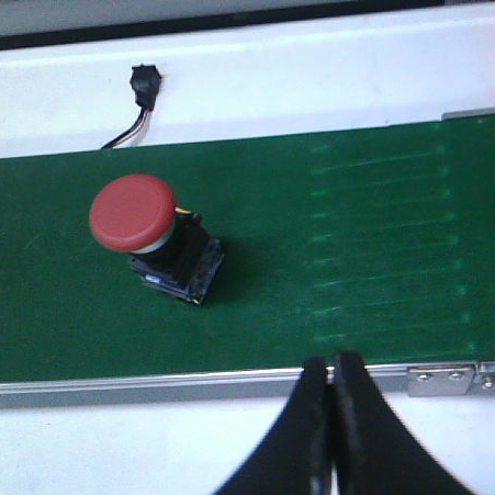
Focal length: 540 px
**In the wrist-mounted camera's picture, how far above or below the tool's aim does the red button at (132,211) appear?**
0.6 cm up

**what is distance of the red button at (132,211) to the camera**
23.0 cm

**Determine the left-right offset of the red button at (132,211) from the fingertips.**
8.7 cm left

